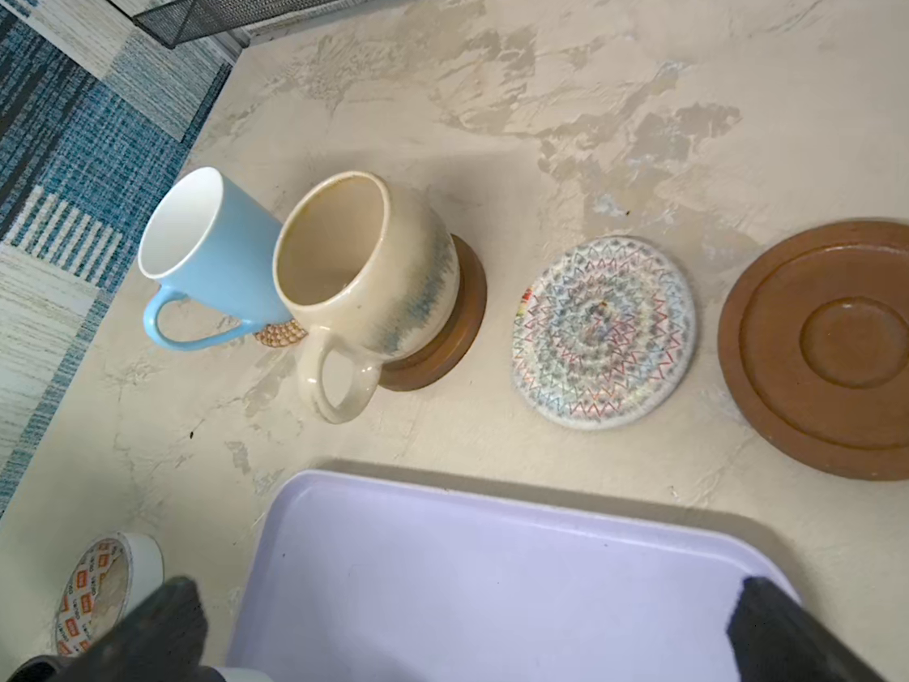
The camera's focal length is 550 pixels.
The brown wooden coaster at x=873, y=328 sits 23.3 centimetres from the gripper's fingertips.
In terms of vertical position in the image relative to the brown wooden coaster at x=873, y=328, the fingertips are further down.
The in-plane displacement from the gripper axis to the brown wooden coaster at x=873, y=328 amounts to 17.7 centimetres right and 2.8 centimetres down.
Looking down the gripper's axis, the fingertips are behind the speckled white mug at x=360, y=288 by 19.9 centimetres.
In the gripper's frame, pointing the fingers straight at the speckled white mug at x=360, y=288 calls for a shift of 5.9 centimetres left and 3.3 centimetres down.
